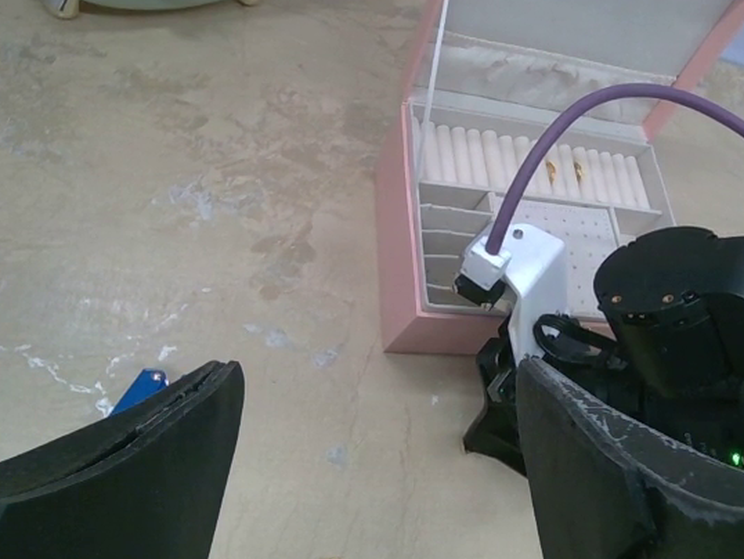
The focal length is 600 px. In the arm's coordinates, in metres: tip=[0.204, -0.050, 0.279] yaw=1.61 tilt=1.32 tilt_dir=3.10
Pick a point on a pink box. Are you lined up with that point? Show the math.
Pink box: pixel (564, 17)
Where the gripper would land if lowered straight down: (265, 498)
Error right in the image ~ 0.161 m
Error up in the image ~ 0.314 m
Image right, in the arm's axes = (cos(yaw), sin(yaw)) = (cos(1.61), sin(1.61)) = (-0.039, 0.999)
Image up, in the arm's axes = (-sin(yaw), cos(yaw)) = (-0.999, -0.039)
Move = error right * image right + error up * image up = 0.161 * (-0.039, 0.999) + 0.314 * (-0.999, -0.039) = (-0.320, 0.149) m
Target = tip + move = (0.204, -0.050) + (-0.320, 0.149) = (-0.116, 0.099) m
Distance to move = sqrt((-0.320)**2 + 0.149**2) = 0.353 m
Lined up (within 0.02 m)? 0.353 >= 0.02, so no
